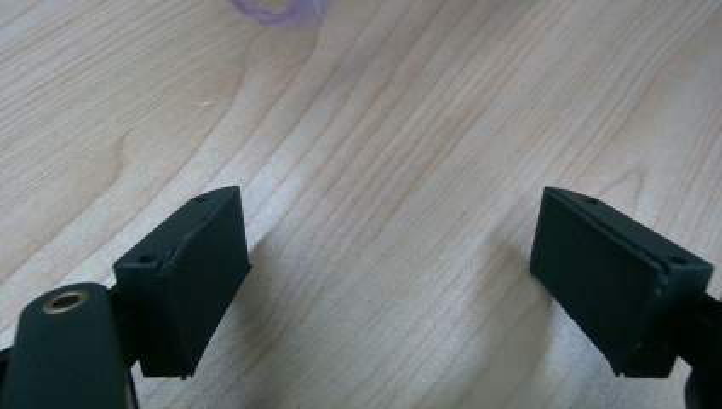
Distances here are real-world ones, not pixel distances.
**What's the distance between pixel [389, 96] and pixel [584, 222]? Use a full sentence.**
In the real scene, pixel [389, 96] and pixel [584, 222] are separated by 7.7 cm, point to point.

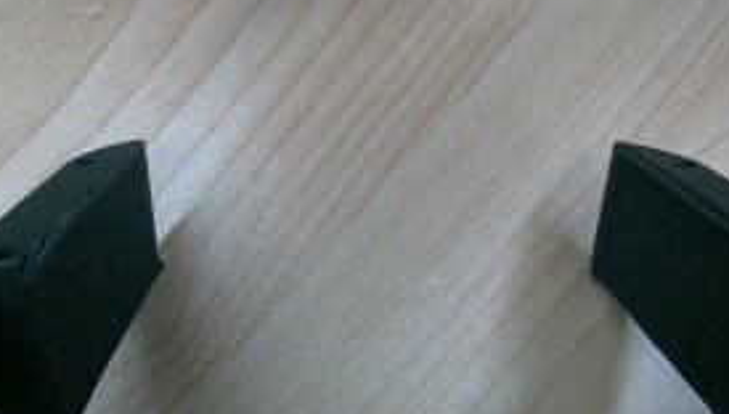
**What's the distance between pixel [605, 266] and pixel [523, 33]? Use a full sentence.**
In the real scene, pixel [605, 266] and pixel [523, 33] are separated by 5.4 cm, point to point.

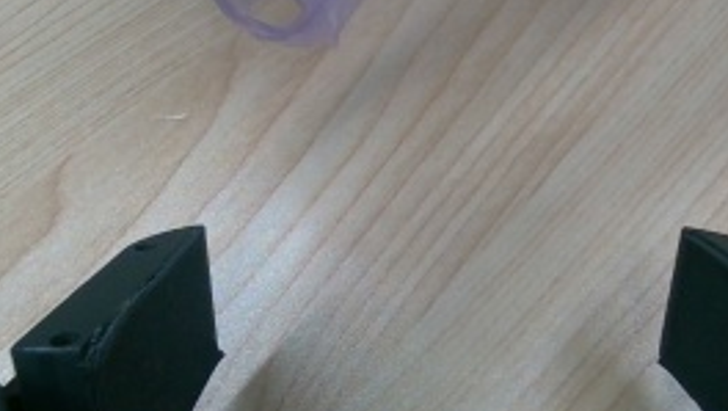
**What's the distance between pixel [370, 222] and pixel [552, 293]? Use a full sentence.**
In the real scene, pixel [370, 222] and pixel [552, 293] are separated by 3.9 cm, point to point.

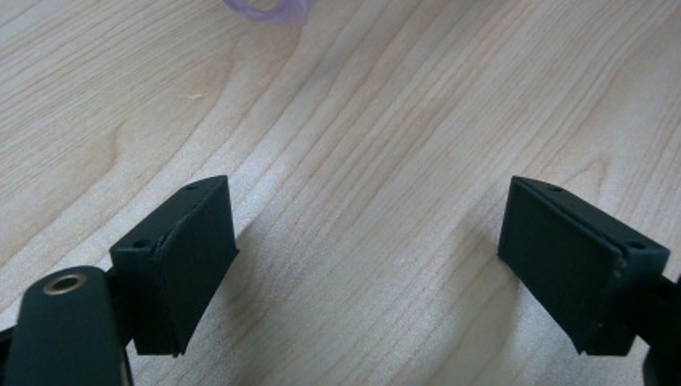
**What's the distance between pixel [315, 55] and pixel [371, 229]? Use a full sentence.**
In the real scene, pixel [315, 55] and pixel [371, 229] are separated by 7.4 cm, point to point.

